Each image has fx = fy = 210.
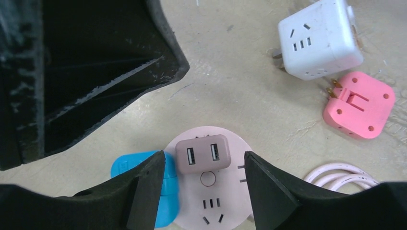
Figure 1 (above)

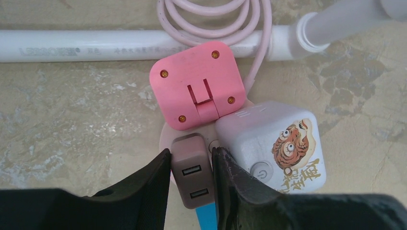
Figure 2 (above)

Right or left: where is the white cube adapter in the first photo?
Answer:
right
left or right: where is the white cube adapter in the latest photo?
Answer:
right
